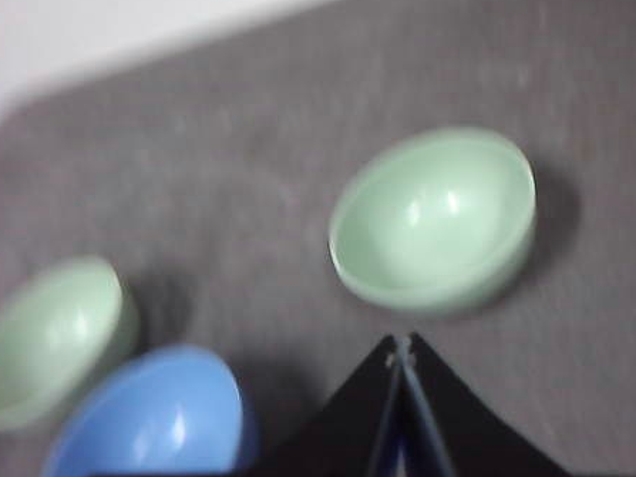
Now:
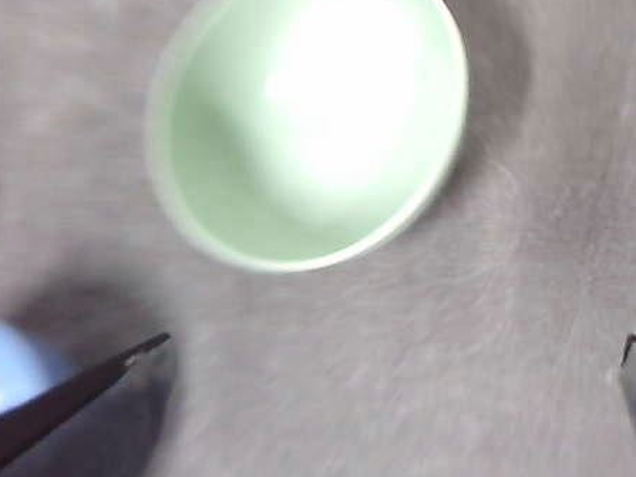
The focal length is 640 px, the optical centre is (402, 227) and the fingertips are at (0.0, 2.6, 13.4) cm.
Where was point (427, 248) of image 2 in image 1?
[511, 315]
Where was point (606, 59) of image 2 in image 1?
[632, 198]
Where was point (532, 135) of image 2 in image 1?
[585, 244]
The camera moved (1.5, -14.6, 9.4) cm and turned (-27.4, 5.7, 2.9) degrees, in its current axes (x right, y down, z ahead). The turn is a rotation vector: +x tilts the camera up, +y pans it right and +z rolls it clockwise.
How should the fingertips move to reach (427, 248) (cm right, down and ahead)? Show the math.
Same point in image 1: (511, 315)
Lens distortion: small
Without the rotation = (511, 315) rotated by (27.4, -5.7, -2.9) degrees = (446, -4)
Disparity in y = -4 - 248 = -252 px
Pixels from centre = -4 - 227 = -231 px
Depth = (focal length * move down - pixels from centre * move ahead) / disparity = (640 * (-14.6) - (-231) * 9.4) / (-252) = (-9344 - (-2171.4)) / (-252) = -7172.6 / (-252) = 28.5 cm
Right of the camera = (x - centre x) * depth / focal length = (427 - 402) * 28.5 / 640 = 1.1 cm
Down from the camera = (y - centre y) * depth / focal length = (248 - 227) * 28.5 / 640 = 0.9 cm
From the fingertips = (right, down, depth) - fingertips = (1.1, 0.9, 28.5) - (0.0, 2.6, 13.4) = (1.1, -1.7, 15.1) cm
Would closing now pinch that exact spot? no
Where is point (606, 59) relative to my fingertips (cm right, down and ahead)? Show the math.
Same point in image 1: (632, 198)
Lens distortion: small
Without the rotation = (632, 198) rotated by (27.4, -5.7, -2.9) degrees = (580, -148)
Disparity in y = -148 - 59 = -207 px
Pixels from centre = -148 - 227 = -375 px
Depth = (focal length * move down - pixels from centre * move ahead) / disparity = (640 * (-14.6) - (-375) * 9.4) / (-207) = (-9344 - (-3525)) / (-207) = -5819 / (-207) = 28.1 cm
Right of the camera = (x - centre x) * depth / focal length = (606 - 402) * 28.1 / 640 = 9.0 cm
Down from the camera = (y - centre y) * depth / focal length = (59 - 227) * 28.1 / 640 = -7.4 cm
From the fingertips = (right, down, depth) - fingertips = (9.0, -7.4, 28.1) - (0.0, 2.6, 13.4) = (9.0, -10.0, 14.7) cm
Would closing now pinch that exact spot? no
